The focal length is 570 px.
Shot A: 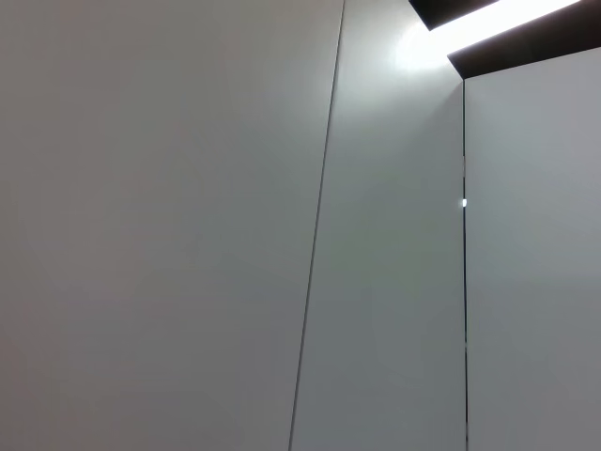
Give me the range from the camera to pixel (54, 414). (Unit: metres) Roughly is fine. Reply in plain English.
Estimated at 0.36 m.
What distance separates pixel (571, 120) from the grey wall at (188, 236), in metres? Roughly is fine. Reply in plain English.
I get 0.71 m.
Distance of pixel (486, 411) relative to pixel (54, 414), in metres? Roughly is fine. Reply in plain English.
It's about 0.64 m.
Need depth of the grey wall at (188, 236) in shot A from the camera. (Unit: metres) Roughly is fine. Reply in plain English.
0.47 m from the camera.
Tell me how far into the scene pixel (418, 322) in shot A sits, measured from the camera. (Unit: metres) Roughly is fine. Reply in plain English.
I'd say 0.76 m.
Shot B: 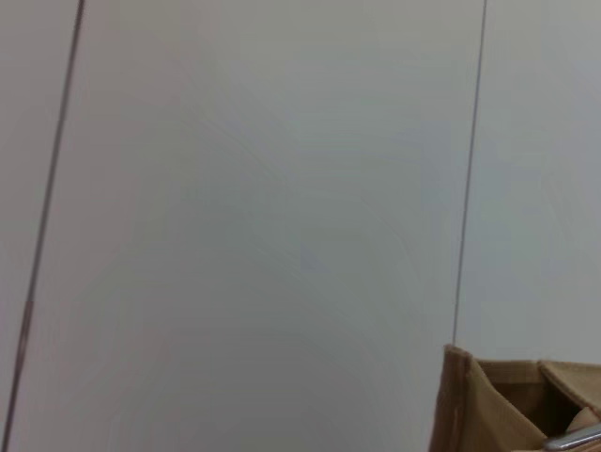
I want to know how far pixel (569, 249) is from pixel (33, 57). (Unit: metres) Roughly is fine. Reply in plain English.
0.61 m or so.
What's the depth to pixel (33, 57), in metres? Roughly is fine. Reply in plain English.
That's 0.37 m.
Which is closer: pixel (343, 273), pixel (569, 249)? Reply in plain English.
Pretty sure it's pixel (343, 273).
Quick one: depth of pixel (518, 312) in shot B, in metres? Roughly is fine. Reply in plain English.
The depth is 0.64 m.
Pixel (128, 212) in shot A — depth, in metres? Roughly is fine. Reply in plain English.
0.43 m from the camera.
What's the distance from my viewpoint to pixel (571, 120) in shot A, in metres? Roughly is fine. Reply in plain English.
Roughly 0.91 m.
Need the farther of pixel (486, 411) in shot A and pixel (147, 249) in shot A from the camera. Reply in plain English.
The more distant is pixel (486, 411) in shot A.
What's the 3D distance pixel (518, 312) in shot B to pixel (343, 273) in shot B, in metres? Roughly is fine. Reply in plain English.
That's roughly 0.26 m.
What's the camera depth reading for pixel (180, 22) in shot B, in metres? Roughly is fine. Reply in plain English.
0.41 m or so.
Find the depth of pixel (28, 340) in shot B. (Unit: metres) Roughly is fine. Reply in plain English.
Roughly 0.37 m.
